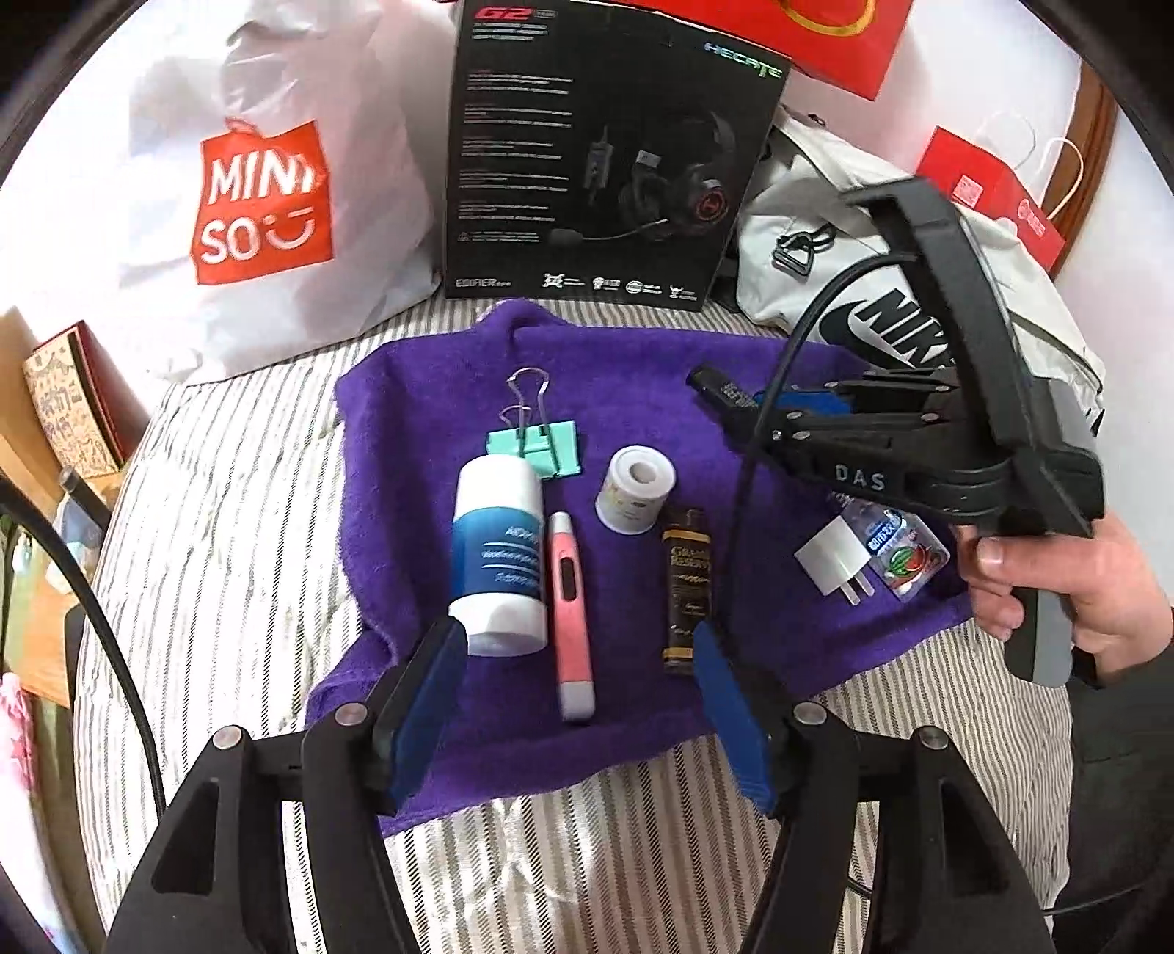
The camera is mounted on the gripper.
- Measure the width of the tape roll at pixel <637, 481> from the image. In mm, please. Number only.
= 27
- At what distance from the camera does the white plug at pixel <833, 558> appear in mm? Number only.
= 192
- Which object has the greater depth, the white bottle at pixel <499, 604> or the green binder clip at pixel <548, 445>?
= green binder clip
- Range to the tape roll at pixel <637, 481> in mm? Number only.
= 202
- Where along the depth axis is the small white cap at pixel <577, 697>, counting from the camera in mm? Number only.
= 152
